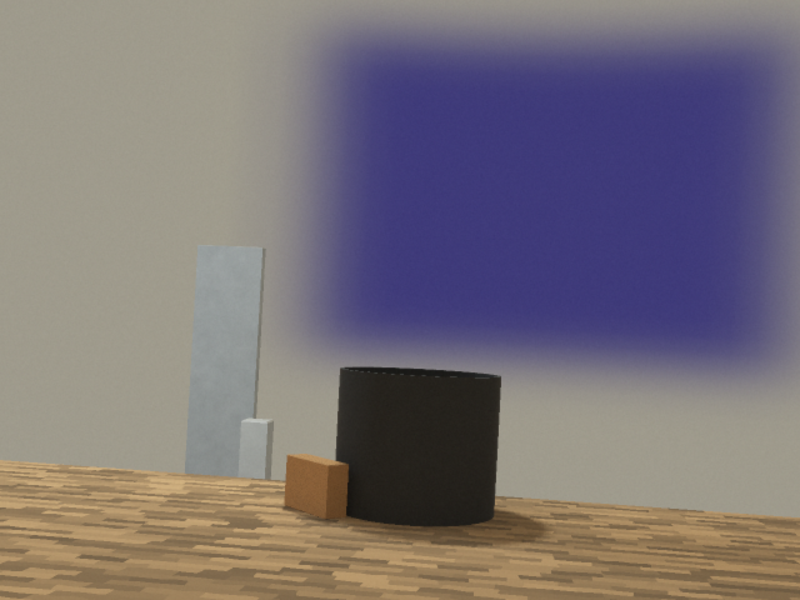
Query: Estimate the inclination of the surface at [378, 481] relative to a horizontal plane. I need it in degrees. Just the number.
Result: 90
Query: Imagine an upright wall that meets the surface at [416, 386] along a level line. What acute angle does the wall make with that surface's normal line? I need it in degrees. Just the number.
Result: 90
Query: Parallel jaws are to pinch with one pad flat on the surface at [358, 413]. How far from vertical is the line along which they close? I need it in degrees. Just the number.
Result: 90
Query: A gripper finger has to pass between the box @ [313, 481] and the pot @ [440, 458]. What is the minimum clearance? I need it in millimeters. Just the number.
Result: 6
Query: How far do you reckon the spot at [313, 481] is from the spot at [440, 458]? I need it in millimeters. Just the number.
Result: 153
